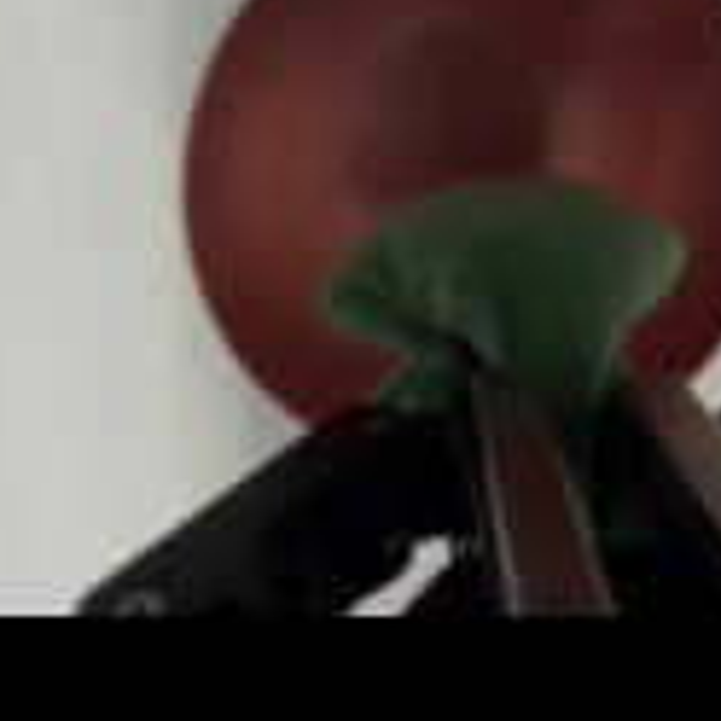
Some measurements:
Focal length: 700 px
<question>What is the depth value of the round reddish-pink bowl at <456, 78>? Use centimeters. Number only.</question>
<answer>23.5</answer>
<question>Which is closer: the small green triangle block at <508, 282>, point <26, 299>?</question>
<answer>small green triangle block at <508, 282></answer>
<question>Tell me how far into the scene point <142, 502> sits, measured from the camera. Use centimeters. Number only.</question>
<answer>30.9</answer>
